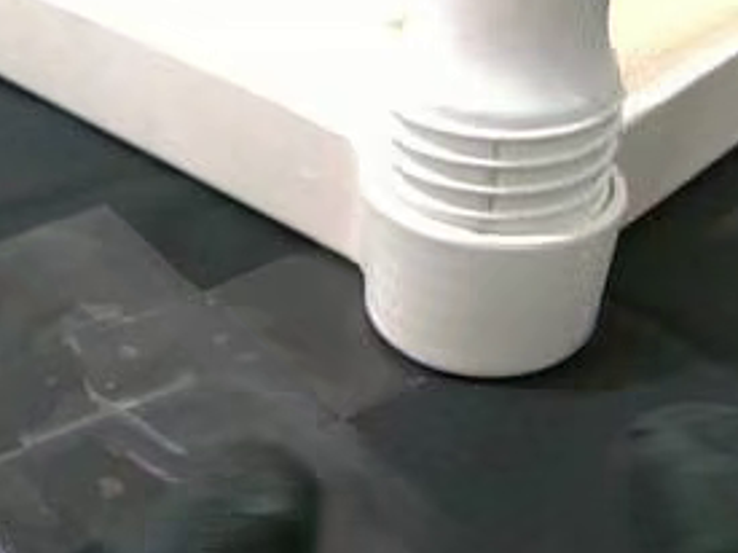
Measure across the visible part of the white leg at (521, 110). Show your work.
Actual size ~ 4.3 cm
Endpoints: (396, 109), (621, 111)
Size in pixels = sqrt((621 - 396)**2 + (111 - 109)**2) = 225 px
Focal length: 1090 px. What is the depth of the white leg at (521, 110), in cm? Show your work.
Distance = focal length * actual size / size in pixels = 1090 * 4.3 / 225 = 20.8 cm
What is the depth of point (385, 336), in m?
0.24
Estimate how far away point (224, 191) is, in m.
0.28
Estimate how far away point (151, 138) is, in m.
0.29
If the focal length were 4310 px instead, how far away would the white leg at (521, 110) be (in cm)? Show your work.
Distance = focal length * actual size / size in pixels = 4310 * 4.3 / 225 = 82.4 cm
